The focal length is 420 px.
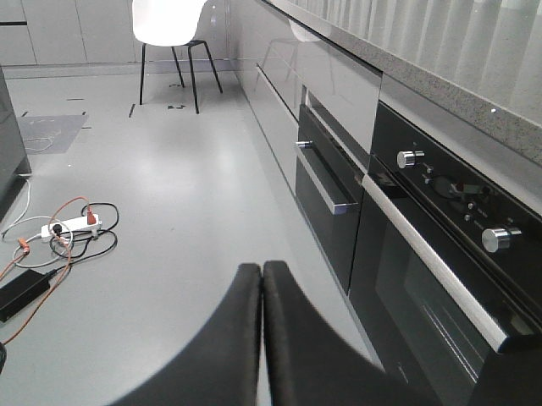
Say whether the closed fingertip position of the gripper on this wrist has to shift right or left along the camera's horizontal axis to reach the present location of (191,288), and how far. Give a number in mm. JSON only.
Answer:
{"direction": "left", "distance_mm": 232}

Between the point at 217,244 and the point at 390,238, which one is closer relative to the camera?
the point at 390,238

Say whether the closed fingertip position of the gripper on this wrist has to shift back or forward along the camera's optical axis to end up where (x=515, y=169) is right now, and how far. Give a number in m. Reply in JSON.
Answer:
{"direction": "forward", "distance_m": 0.397}

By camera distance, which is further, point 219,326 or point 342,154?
point 342,154

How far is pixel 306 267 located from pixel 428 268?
78.2cm

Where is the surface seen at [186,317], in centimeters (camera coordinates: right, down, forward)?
(-22.9, 40.9, 130.2)

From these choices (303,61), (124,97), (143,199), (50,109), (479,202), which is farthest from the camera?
(124,97)

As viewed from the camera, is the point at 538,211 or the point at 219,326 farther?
the point at 538,211

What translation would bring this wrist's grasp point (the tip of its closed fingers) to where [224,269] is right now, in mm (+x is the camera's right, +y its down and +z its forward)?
(-128, 269, 1376)

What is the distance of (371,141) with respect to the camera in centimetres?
93.6

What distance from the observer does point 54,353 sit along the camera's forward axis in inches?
46.62

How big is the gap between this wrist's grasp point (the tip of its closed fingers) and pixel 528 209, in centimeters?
50.3

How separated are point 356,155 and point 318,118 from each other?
0.32 metres

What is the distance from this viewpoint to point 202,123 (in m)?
2.73

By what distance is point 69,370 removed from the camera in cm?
114.1

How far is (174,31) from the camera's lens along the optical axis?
281.3cm

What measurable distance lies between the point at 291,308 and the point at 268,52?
2.03 metres

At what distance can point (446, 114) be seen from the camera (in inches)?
25.48

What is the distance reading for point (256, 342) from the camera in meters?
0.08

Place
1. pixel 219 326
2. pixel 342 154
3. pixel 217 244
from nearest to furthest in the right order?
1. pixel 219 326
2. pixel 342 154
3. pixel 217 244

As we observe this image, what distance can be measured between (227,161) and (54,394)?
1392 millimetres

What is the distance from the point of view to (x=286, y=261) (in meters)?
1.53

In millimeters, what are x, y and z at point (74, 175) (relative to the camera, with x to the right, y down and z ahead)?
(-928, -52, 2093)

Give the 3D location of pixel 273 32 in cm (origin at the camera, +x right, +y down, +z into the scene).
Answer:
(5.5, -68.1, 185.9)

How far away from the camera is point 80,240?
1631 millimetres

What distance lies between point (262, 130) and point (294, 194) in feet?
2.64

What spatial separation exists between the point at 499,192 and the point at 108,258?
52.98 inches
